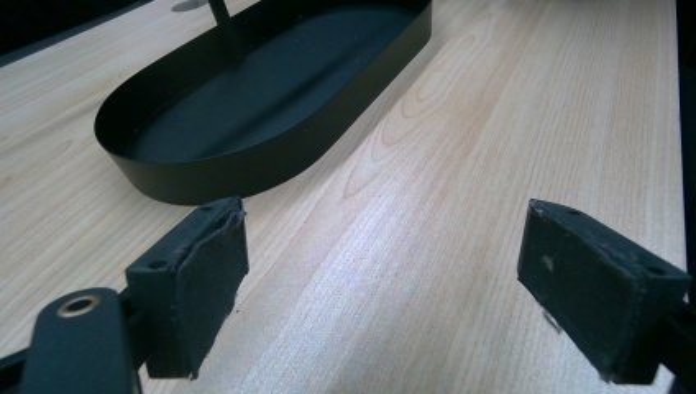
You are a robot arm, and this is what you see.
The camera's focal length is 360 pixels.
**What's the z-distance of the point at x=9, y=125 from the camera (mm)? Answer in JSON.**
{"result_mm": 286}

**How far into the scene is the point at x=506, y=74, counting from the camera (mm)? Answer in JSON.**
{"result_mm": 243}

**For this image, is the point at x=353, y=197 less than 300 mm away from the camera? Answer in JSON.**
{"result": true}

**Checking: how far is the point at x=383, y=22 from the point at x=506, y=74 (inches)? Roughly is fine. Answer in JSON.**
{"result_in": 6}

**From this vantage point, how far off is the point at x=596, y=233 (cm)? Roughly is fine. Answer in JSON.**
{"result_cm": 7}

